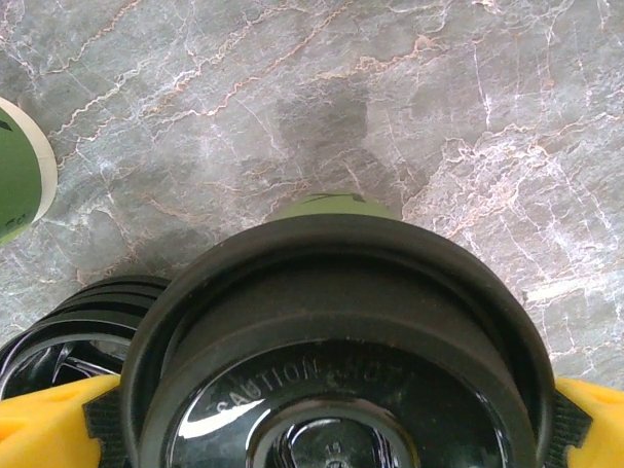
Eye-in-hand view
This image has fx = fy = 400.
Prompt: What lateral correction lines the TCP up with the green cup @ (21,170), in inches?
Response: 4.7 left

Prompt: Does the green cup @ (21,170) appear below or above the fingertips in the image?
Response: above

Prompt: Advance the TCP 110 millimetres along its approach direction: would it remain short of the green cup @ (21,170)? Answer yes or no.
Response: no

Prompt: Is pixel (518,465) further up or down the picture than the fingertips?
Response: down

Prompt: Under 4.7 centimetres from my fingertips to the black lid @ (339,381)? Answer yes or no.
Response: yes

